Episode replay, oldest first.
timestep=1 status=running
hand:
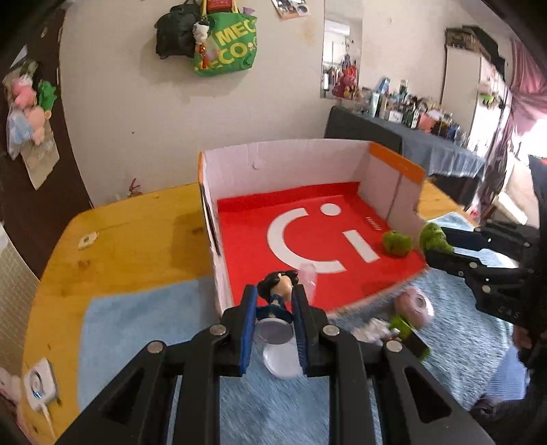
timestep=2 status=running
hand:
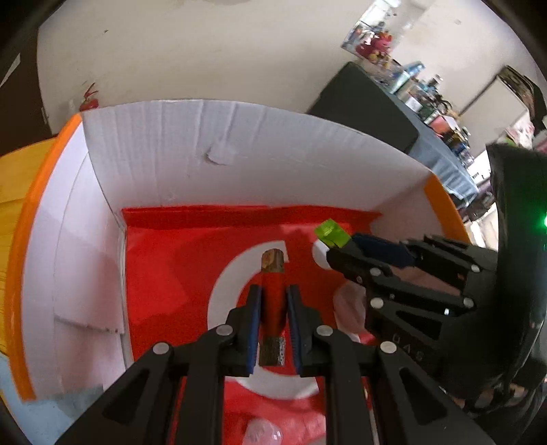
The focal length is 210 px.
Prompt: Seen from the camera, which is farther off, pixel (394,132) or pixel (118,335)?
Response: Pixel (394,132).

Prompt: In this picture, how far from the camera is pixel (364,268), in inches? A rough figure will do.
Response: About 5in.

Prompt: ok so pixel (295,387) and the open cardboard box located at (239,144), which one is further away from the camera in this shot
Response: Pixel (295,387).

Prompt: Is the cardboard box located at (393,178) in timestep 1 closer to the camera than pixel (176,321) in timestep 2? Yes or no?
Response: No.

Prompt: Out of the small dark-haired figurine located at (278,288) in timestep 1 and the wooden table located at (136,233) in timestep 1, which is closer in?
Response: The small dark-haired figurine.

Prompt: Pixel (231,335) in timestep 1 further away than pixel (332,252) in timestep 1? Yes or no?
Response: No.

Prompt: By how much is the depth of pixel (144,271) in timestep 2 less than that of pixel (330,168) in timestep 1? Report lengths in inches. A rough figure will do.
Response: 7in.

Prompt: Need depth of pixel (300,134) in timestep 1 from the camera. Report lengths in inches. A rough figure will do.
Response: About 50in.

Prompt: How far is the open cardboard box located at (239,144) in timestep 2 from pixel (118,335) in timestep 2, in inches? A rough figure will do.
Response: About 6in.

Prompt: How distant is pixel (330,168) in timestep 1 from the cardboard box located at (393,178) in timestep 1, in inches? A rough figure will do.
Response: About 4in.

